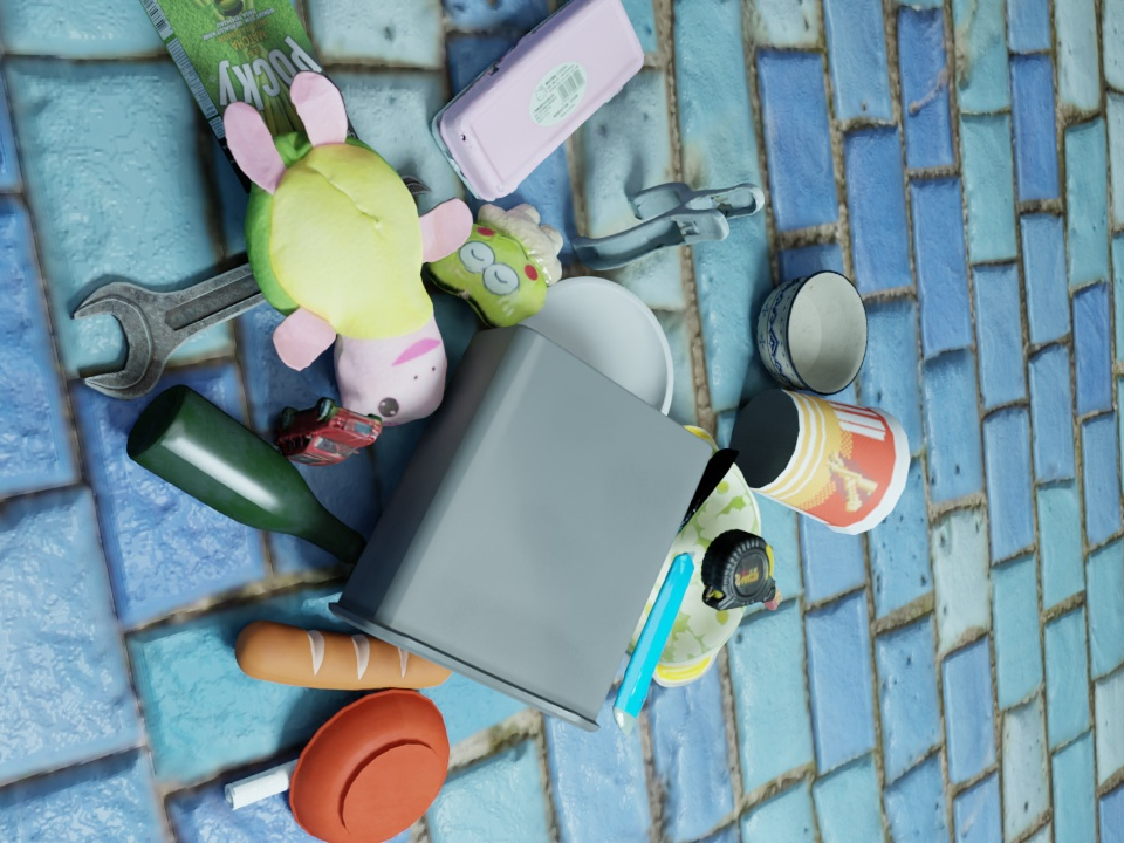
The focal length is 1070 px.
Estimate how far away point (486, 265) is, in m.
0.780
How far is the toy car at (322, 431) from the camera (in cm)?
70.2
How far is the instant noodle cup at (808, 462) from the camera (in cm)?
99.3
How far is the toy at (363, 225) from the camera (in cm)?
69.7
